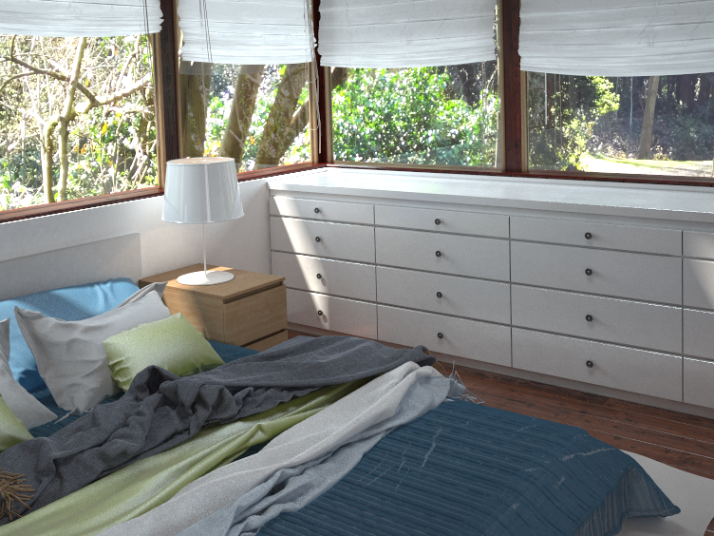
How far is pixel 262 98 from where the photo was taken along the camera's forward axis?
4.96 meters

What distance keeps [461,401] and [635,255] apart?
44.8 inches

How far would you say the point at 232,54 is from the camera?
15.2 ft

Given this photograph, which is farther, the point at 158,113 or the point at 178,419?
the point at 158,113

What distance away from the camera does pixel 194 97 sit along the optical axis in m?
4.50

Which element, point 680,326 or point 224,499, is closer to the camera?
point 224,499

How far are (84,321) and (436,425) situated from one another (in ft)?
4.76

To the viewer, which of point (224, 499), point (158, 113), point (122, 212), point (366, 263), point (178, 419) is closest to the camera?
point (224, 499)

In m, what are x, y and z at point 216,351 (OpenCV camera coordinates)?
(-0.62, 0.36, 3.72)

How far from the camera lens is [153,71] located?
4.23 m

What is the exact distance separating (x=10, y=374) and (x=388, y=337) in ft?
6.88

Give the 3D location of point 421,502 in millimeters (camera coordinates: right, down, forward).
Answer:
(174, 638, 2445)

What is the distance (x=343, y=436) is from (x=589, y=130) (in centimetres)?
250

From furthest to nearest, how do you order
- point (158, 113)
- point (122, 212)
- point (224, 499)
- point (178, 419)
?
point (158, 113) → point (122, 212) → point (178, 419) → point (224, 499)

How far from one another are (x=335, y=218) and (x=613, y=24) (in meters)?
1.78

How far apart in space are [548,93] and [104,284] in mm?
2534

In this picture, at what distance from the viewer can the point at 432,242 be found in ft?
14.1

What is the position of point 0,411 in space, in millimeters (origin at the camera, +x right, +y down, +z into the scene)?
(-1158, 460, 2736)

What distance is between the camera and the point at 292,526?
7.63 feet

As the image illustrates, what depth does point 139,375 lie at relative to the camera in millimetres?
2850

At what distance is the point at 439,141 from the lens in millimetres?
4961

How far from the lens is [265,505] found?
7.66 feet

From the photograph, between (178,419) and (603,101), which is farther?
(603,101)
